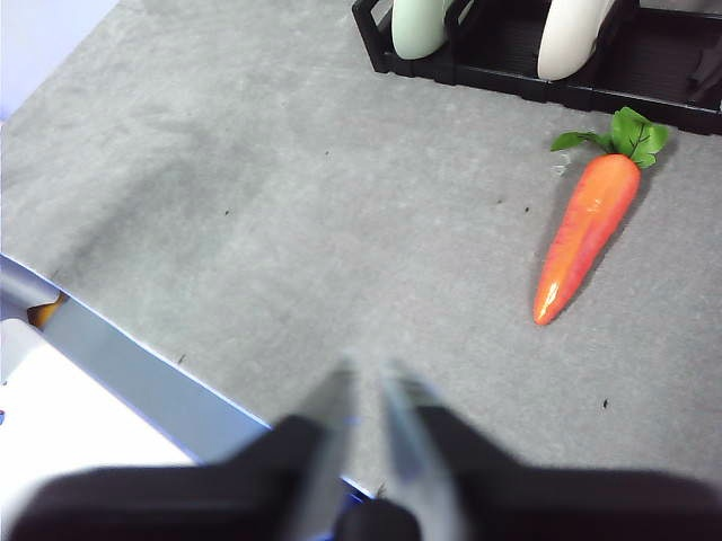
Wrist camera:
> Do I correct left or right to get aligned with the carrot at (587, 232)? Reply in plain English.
Relative to the gripper, the carrot at (587, 232) is on the right.
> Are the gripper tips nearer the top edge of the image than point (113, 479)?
Yes.
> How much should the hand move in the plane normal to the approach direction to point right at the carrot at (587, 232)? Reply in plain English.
To line the gripper up with the carrot at (587, 232) in its own frame, it should move 15.7 cm to the right and 3.7 cm down.
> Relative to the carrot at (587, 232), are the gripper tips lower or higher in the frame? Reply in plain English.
The gripper tips are lower in the frame.
